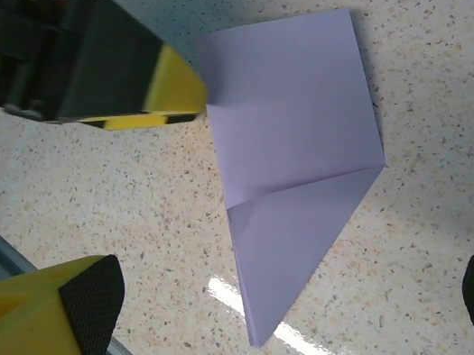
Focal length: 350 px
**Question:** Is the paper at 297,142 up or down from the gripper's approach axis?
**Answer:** Down

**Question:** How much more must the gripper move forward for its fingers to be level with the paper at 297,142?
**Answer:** About 0.134 metres

